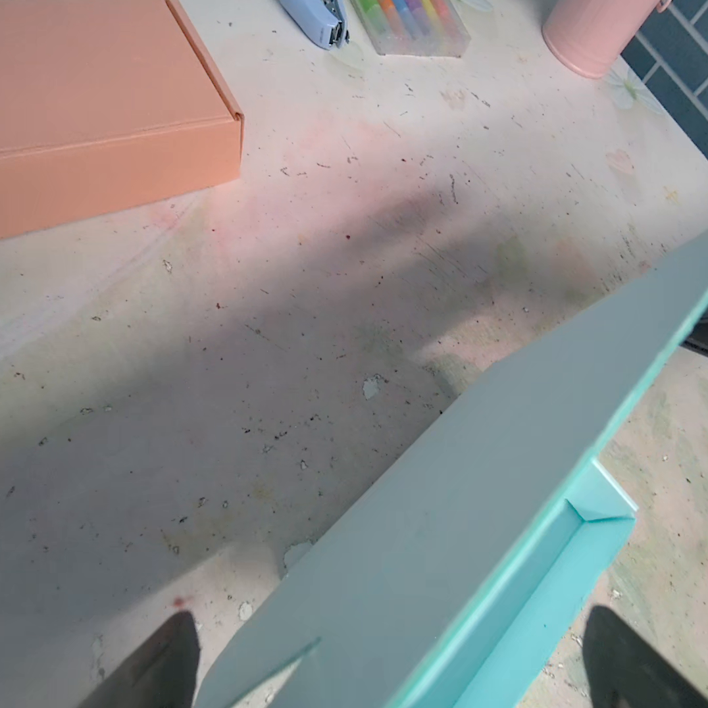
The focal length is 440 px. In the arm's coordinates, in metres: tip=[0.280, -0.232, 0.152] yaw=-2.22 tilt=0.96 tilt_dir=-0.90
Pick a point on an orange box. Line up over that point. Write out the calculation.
Orange box: pixel (64, 107)
Going straight down, the gripper lands at: (283, 615)
Gap right in the image ~ -0.140 m
Gap up in the image ~ 0.223 m
Image right, in the arm's axes = (cos(yaw), sin(yaw)) = (cos(-2.22), sin(-2.22)) = (-0.605, -0.797)
Image up, in the arm's axes = (-sin(yaw), cos(yaw)) = (0.797, -0.605)
Move = gap right * image right + gap up * image up = -0.140 * (-0.605, -0.797) + 0.223 * (0.797, -0.605) = (0.262, -0.023) m
Goal = tip + move = (0.280, -0.232) + (0.262, -0.023) = (0.542, -0.255) m
Distance to move = sqrt(0.262**2 + (-0.023)**2) = 0.263 m
Lined up to begin with (within 0.02 m)? 0.263 >= 0.02, so no
